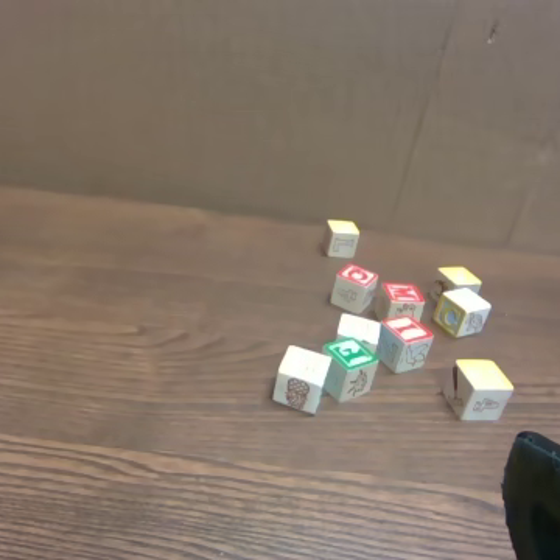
<question>Depth estimate for the pale block at (476, 391), please.
a. 0.336 meters
b. 0.235 meters
c. 0.479 meters</question>
<answer>a</answer>
<question>Is the pale block at (476, 391) rightward of where the gripper currently is?
a. Yes
b. No</question>
<answer>a</answer>
